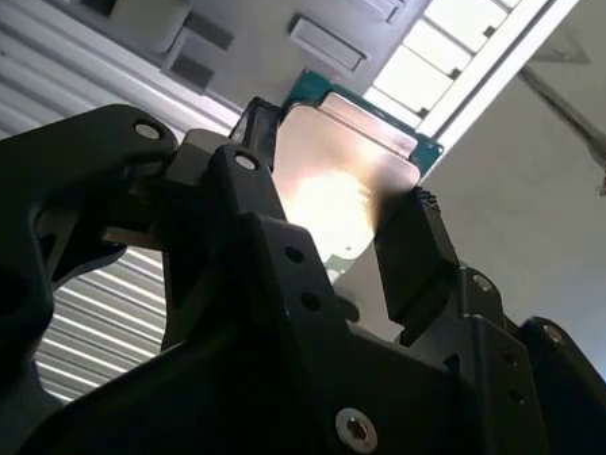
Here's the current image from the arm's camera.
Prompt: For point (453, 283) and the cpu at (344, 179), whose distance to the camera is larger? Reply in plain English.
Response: For point (453, 283) versus the cpu at (344, 179), the deeper object is the cpu at (344, 179).

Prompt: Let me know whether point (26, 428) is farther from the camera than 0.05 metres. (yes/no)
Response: Yes

